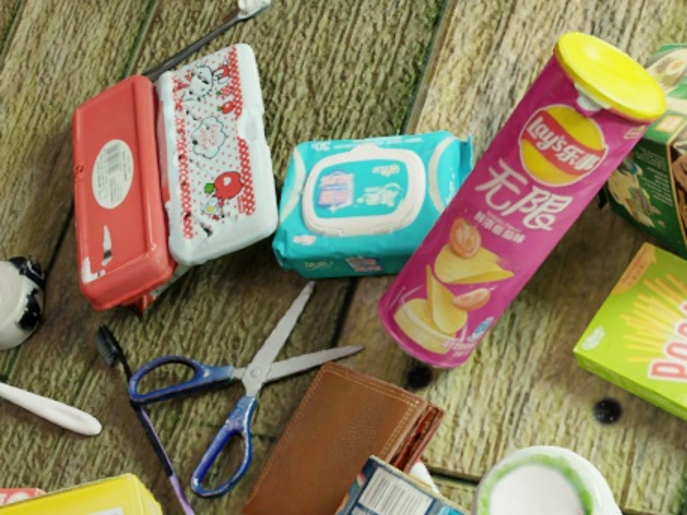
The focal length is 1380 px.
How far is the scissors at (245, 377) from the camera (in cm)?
94.6
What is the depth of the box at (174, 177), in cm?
100.6
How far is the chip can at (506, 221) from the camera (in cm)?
82.7
